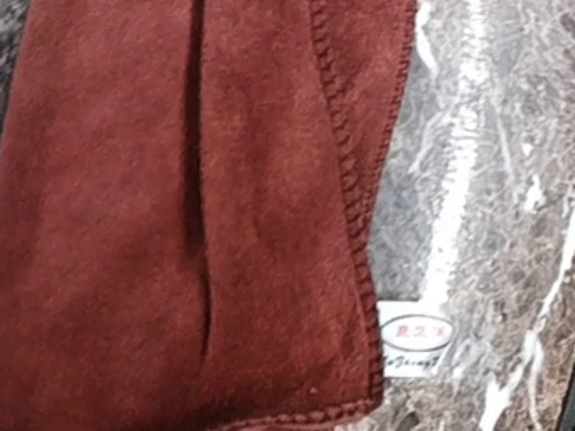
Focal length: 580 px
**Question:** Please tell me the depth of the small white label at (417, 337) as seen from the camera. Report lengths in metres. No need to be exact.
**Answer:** 0.19

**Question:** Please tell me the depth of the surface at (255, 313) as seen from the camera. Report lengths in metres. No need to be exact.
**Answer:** 0.18

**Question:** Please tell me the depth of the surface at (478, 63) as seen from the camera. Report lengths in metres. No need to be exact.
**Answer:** 0.19

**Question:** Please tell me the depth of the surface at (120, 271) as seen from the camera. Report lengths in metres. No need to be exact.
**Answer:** 0.18

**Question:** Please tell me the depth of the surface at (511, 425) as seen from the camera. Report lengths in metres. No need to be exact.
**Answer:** 0.19

